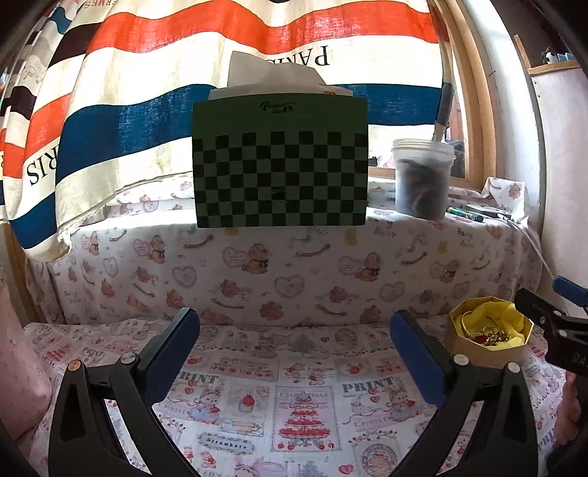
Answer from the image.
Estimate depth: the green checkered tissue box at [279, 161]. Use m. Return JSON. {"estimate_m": 0.199}
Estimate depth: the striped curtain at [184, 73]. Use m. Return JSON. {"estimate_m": 0.181}
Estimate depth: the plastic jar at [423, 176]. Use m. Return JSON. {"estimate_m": 0.245}
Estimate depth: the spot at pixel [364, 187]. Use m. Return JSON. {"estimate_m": 0.208}
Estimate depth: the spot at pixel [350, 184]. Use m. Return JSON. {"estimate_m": 0.207}
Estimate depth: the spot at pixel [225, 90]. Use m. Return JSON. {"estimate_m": 0.190}
